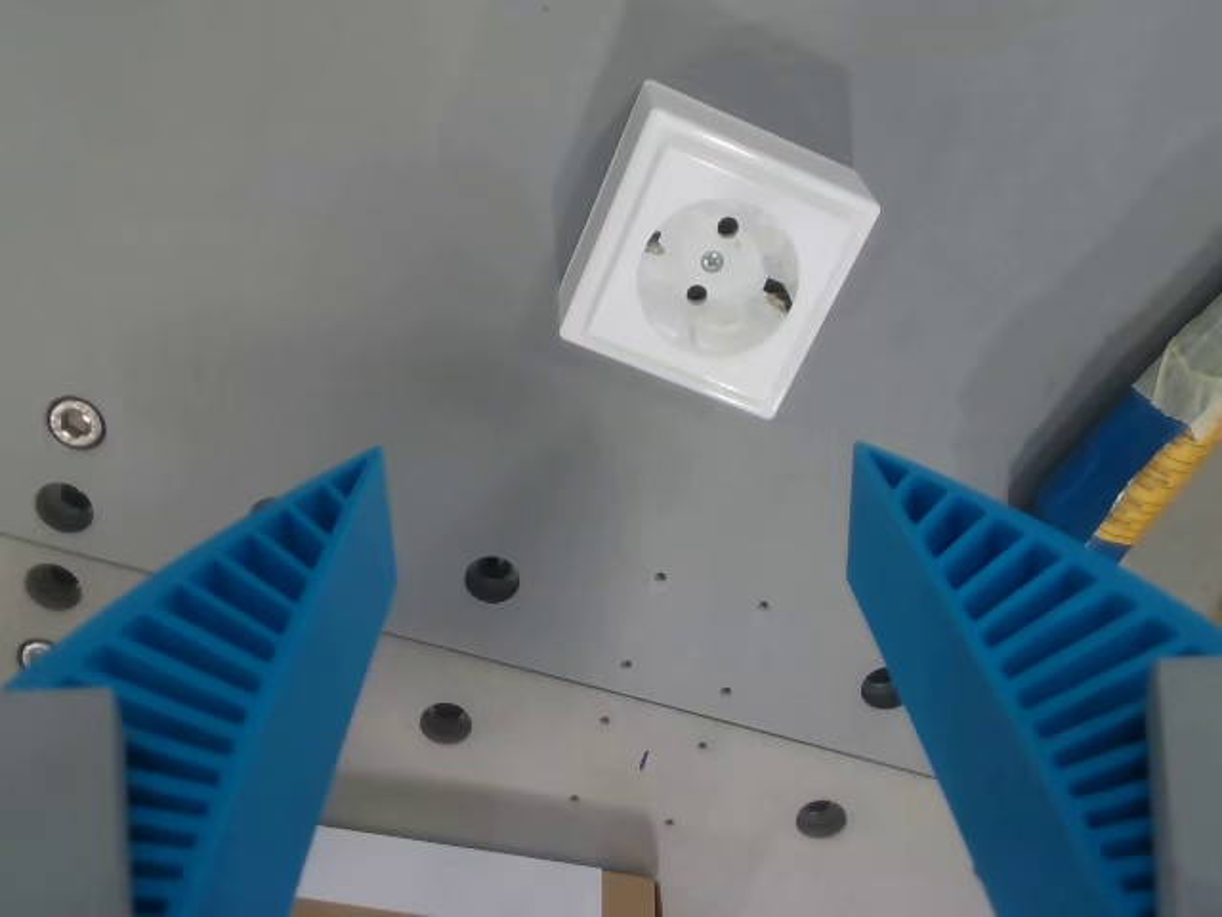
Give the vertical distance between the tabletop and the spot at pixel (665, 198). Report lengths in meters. Measured up from the tabletop, the spot at pixel (665, 198) is at 0.048 m.
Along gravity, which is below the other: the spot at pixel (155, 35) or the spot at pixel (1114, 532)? Of the spot at pixel (155, 35) and the spot at pixel (1114, 532), the spot at pixel (155, 35) is lower.
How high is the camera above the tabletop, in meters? The camera is 0.327 m above the tabletop.
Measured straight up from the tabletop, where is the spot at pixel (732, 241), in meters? The spot at pixel (732, 241) is 0.032 m above the tabletop.
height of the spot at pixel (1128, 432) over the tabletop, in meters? Relative to the tabletop, the height of the spot at pixel (1128, 432) is 0.026 m.
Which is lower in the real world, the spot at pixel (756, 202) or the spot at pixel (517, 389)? Of the spot at pixel (756, 202) and the spot at pixel (517, 389), the spot at pixel (517, 389) is lower.
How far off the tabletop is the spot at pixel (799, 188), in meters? The spot at pixel (799, 188) is 0.048 m above the tabletop.
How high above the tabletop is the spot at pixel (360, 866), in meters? Relative to the tabletop, the height of the spot at pixel (360, 866) is 0.017 m.
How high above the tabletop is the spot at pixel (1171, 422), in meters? Measured up from the tabletop, the spot at pixel (1171, 422) is at 0.034 m.
